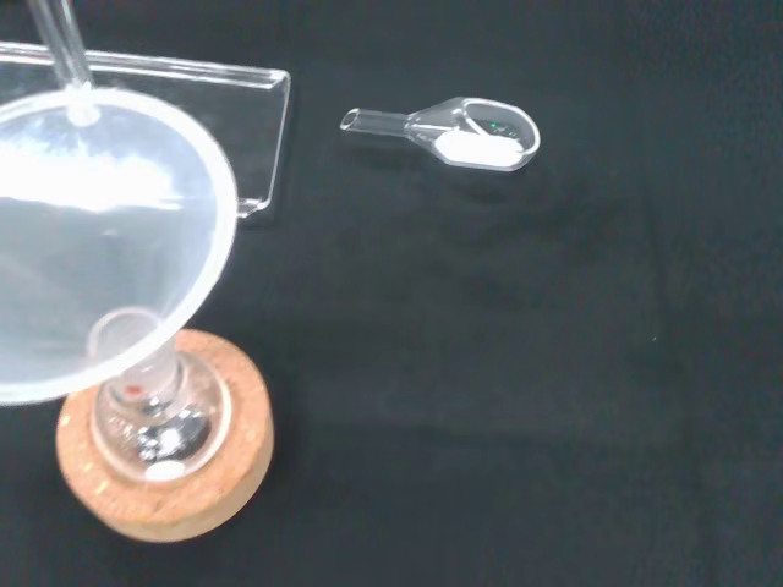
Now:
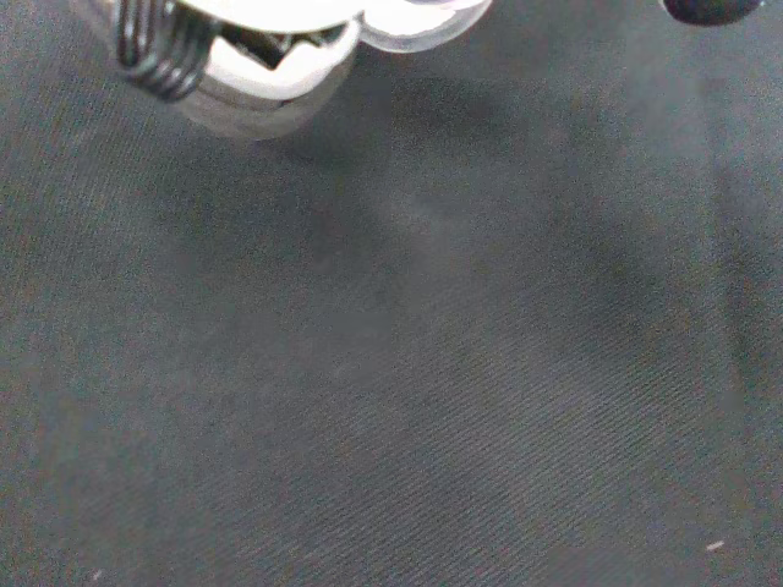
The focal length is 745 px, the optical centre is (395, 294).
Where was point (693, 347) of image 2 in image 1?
[649, 275]
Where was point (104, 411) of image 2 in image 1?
[460, 305]
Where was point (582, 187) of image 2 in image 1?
[604, 224]
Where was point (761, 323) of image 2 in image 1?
[677, 265]
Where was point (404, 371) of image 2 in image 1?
[547, 289]
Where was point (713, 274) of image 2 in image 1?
[657, 250]
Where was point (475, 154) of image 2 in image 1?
[562, 216]
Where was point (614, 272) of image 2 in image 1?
[618, 252]
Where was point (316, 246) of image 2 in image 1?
[512, 253]
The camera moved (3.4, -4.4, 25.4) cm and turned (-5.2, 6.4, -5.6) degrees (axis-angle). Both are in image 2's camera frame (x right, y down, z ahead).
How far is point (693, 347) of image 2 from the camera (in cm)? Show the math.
Match in image 1: (649, 275)
Lens distortion: small
Corrected for the turn = (649, 275) rotated by (5.2, -6.4, 5.6) degrees = (564, 229)
Disparity in x = 564 − 693 = -129 px
Pixels from centre = 564 − 395 = 169 px
Depth = (focal length × move right − pixels from centre × move ahead) / disparity = (745 × 3.4 − 169 × 25.4) / (-129) = (2533 − 4292.6) / (-129) = -1759.6 / (-129) = 13.6 cm
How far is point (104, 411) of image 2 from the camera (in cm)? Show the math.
Match in image 1: (460, 305)
Lens distortion: small
Corrected for the turn = (460, 305) rotated by (5.2, -6.4, 5.6) degrees = (379, 240)
Disparity in x = 379 − 104 = 275 px
Pixels from centre = 379 − 395 = -16 px
Depth = (focal length × move right − pixels from centre × move ahead) / disparity = (745 × 3.4 − (-16) × 25.4) / 275 = (2533 − (-406.4)) / 275 = 2939.4 / 275 = 10.7 cm
